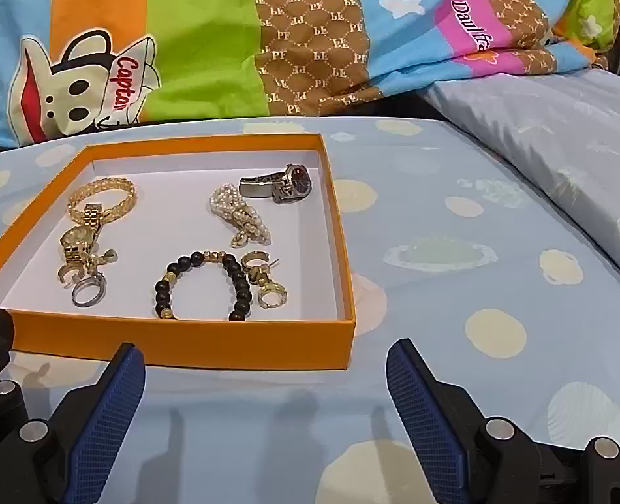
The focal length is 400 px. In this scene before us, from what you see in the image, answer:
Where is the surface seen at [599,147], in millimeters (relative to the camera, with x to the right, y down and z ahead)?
(305, -105, 332)

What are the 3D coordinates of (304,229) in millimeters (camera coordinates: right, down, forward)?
(-4, -15, 265)

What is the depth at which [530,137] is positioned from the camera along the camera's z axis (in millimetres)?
331

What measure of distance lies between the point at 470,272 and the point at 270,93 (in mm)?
338

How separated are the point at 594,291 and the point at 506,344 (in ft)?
0.307

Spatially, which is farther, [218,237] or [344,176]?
[344,176]

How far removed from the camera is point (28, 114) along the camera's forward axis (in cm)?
41.2

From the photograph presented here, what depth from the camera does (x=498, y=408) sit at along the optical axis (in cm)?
15.8

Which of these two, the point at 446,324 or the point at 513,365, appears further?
the point at 446,324

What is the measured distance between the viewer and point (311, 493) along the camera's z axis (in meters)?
0.130

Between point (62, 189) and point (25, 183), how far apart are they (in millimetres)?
94

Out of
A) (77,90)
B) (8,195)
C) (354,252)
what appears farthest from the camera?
(77,90)

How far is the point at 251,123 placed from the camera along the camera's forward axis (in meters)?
0.433

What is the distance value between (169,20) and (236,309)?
0.420 m

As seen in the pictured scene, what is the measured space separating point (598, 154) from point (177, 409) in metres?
0.414

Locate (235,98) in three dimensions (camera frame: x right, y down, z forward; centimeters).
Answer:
(-8.6, -18.4, 45.3)

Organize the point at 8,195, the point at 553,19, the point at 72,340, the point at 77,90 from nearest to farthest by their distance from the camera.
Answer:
the point at 72,340 < the point at 8,195 < the point at 77,90 < the point at 553,19

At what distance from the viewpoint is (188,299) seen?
0.686ft

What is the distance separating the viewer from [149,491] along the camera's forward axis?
12.5 centimetres

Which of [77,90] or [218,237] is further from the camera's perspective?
[77,90]

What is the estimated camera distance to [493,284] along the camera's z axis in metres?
0.223

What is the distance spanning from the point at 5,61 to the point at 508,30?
74.6cm

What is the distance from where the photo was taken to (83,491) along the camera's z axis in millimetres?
59
